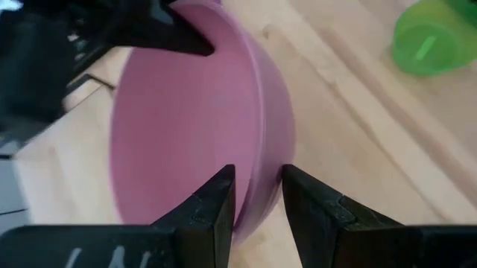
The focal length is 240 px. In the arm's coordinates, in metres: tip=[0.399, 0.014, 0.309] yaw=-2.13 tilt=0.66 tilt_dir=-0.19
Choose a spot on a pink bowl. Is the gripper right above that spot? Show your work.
Pink bowl: at (203, 115)
Spot straight below the gripper: (262, 178)
Error right in the picture ≈ -0.061 m
Error up in the picture ≈ 0.058 m
Picture right, in the arm's axes = (cos(yaw), sin(yaw)) = (cos(-2.13), sin(-2.13)) = (-0.531, -0.848)
Picture up, in the arm's axes = (-sin(yaw), cos(yaw)) = (0.848, -0.531)
Move = error right · picture right + error up · picture up = -0.061 · (-0.531, -0.848) + 0.058 · (0.848, -0.531) = (0.082, 0.021) m
Target = tip + move = (0.399, 0.014) + (0.082, 0.021) = (0.481, 0.035) m
Length of the move = √(0.082² + 0.021²) = 0.085 m
Lined up (within 0.02 m)? 0.085 ≥ 0.02, so no
